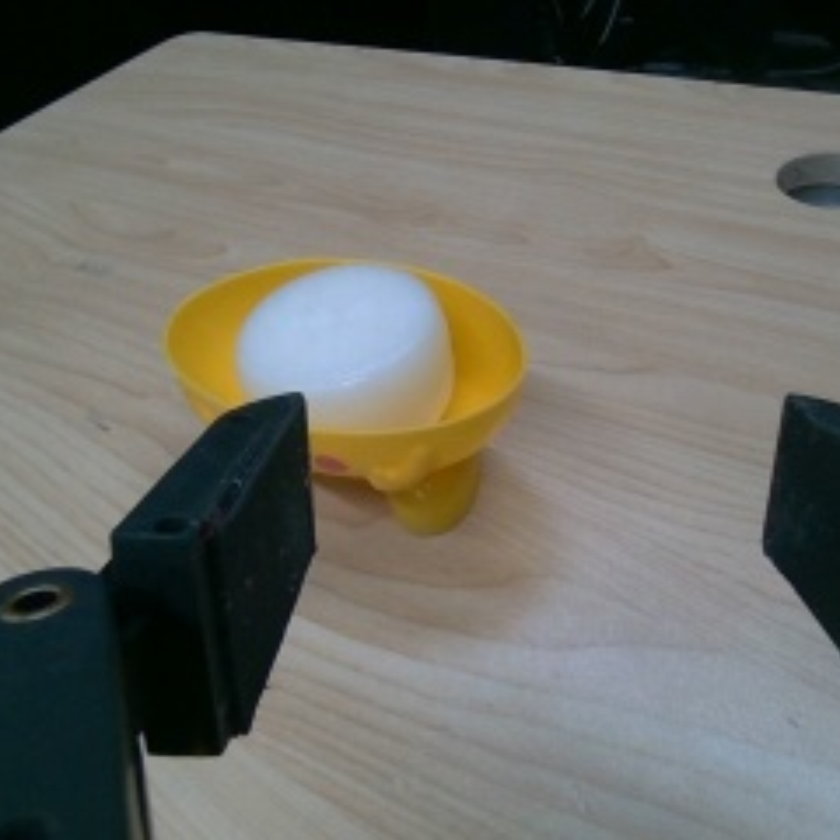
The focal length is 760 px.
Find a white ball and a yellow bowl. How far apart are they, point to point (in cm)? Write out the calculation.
White ball: at (341, 341), depth ≈ 22.0 cm
Yellow bowl: at (414, 463), depth ≈ 21.3 cm
Offset in the image plane ≈ 4.1 cm
Depth offset = 22.0 − 21.3 = 0.7 cm
Total distance = √(offset in the image plane² + depth offset²) = √(4.1² + 0.7²) = 4.2 cm
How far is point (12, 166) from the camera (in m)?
0.503
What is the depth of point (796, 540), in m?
0.095
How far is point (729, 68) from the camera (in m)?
1.766
